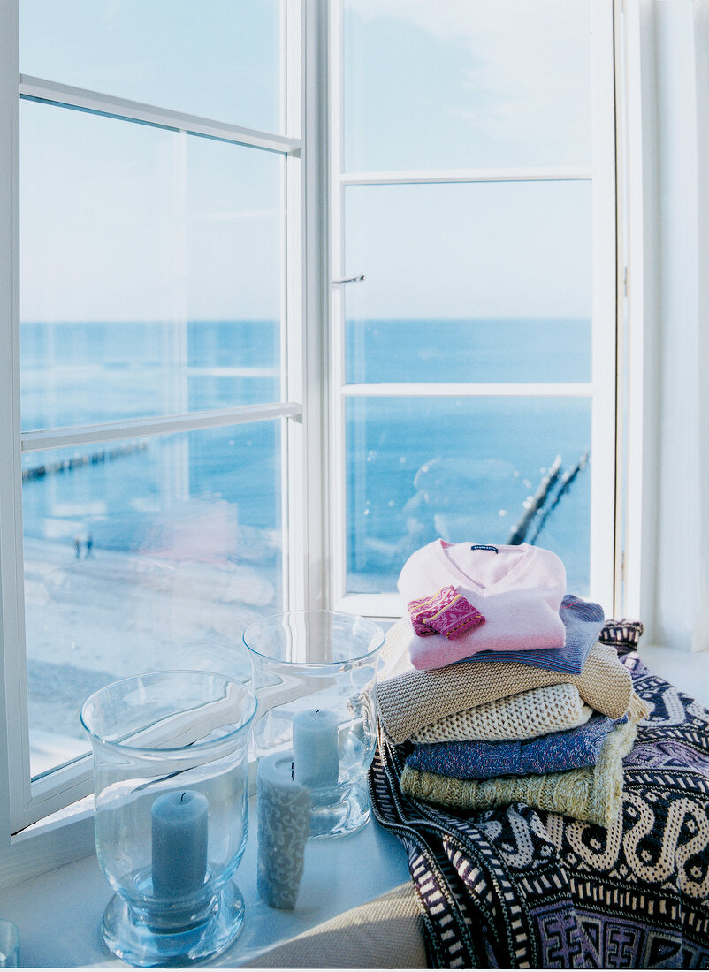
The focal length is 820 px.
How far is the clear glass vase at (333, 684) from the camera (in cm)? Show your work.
Edges: (313, 610), (313, 837)
Actual span ~ 33.9 cm
Span in pixels = 837 - 610 = 227 px
Depth = focal length * actual span / span in pixels = 820 * 33.9 / 227 = 122.5 cm
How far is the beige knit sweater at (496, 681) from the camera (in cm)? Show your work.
Edges: (376, 697), (625, 668)
Actual span ~ 35.0 cm
Span in pixels = sqrt((625 - 376)**2 + (697 - 668)**2) = 251 px
Depth = focal length * actual span / span in pixels = 820 * 35.0 / 251 = 114.3 cm
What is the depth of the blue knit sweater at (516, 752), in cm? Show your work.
Edges: (406, 759), (624, 723)
Actual span ~ 29.8 cm
Span in pixels = sqrt((624 - 406)**2 + (759 - 723)**2) = 221 px
Depth = focal length * actual span / span in pixels = 820 * 29.8 / 221 = 110.6 cm
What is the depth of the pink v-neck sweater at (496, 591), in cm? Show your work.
Edges: (397, 585), (566, 585)
Actual span ~ 27.0 cm
Span in pixels = 566 - 397 = 169 px
Depth = focal length * actual span / span in pixels = 820 * 27.0 / 169 = 131.0 cm
